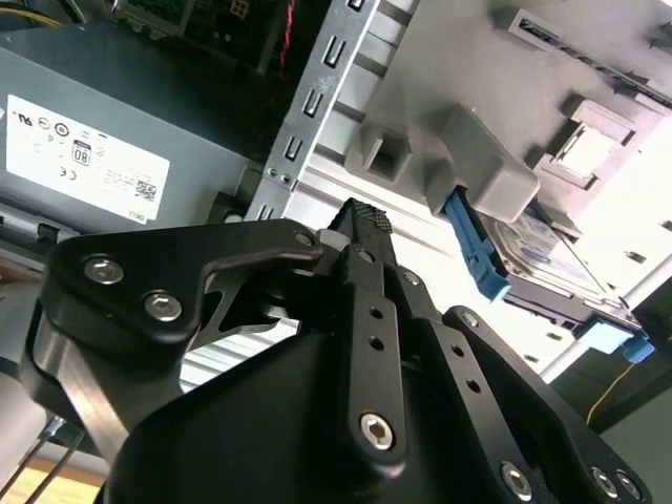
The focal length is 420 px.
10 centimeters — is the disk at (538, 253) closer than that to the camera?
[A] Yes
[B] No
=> B
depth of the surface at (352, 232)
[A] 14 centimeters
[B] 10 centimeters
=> A
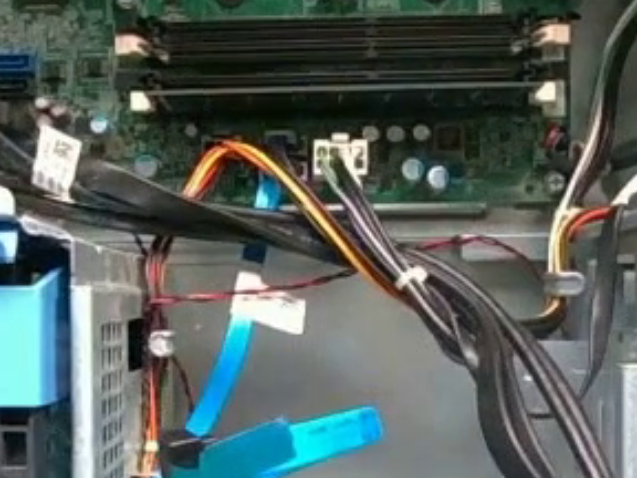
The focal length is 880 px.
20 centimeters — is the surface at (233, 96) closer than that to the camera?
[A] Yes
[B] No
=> B
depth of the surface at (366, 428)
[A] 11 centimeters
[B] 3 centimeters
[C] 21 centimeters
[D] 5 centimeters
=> C
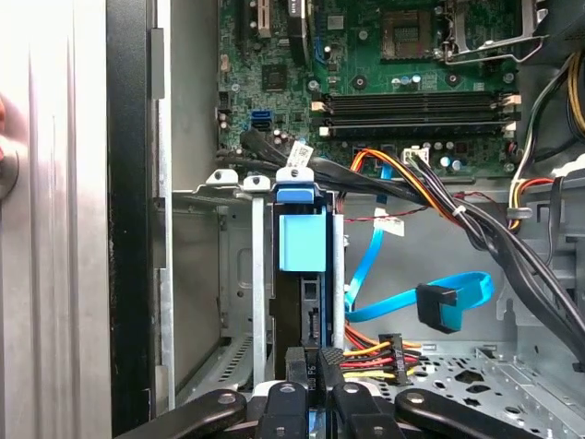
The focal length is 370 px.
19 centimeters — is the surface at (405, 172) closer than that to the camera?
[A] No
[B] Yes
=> A
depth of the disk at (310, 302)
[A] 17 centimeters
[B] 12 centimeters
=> A
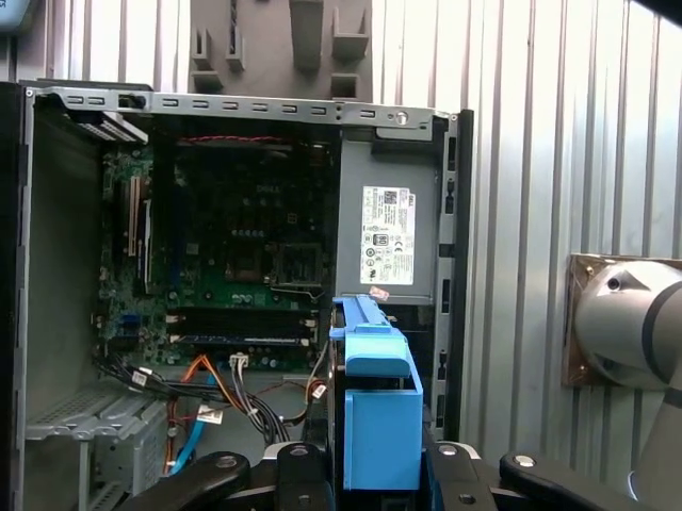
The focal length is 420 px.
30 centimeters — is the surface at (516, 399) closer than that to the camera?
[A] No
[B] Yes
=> A
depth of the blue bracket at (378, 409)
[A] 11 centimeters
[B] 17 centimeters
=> A
